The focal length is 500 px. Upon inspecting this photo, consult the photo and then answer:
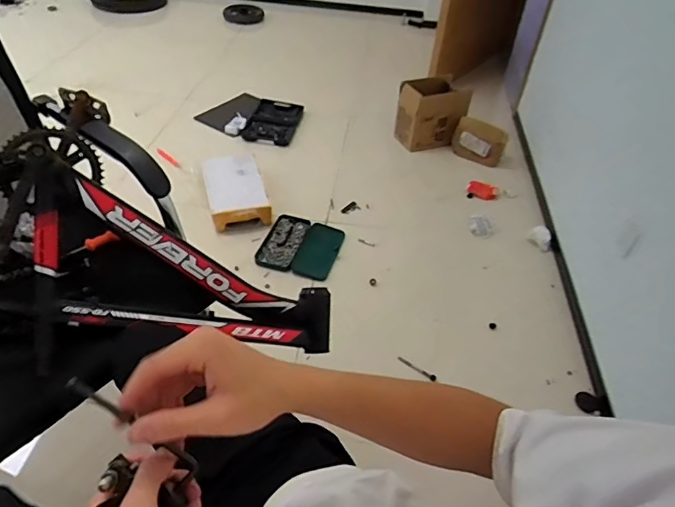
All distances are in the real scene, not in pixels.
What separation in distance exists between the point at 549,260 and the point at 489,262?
19.2cm

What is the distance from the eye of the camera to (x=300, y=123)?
216.9 cm

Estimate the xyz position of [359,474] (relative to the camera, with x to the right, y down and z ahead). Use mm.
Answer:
(23, 237, 535)

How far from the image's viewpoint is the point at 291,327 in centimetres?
89.8

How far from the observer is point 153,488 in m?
0.347

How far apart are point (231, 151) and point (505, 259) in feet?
3.744

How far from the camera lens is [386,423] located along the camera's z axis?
17.24 inches

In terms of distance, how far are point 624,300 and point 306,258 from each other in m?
0.898

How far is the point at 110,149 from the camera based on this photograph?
33.50 inches

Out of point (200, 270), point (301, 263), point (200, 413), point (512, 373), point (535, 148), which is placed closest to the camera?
point (200, 413)

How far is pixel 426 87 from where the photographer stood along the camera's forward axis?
6.156ft

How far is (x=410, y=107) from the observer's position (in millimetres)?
1964

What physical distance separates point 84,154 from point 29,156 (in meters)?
0.132

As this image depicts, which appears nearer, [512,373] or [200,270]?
[200,270]

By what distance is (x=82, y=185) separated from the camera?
0.791 m

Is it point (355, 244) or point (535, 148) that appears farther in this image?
point (535, 148)

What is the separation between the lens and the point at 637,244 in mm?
1158

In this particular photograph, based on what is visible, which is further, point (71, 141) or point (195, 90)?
point (195, 90)

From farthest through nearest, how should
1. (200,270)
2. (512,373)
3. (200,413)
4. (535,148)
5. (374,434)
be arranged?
(535,148) > (512,373) > (200,270) > (374,434) > (200,413)

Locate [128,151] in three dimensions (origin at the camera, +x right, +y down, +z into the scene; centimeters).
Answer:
(-35.6, -17.4, 84.7)

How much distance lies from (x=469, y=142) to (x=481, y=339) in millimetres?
909

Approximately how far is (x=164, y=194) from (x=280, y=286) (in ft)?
2.289

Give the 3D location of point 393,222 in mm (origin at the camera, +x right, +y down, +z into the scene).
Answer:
(194, -108, 1716)
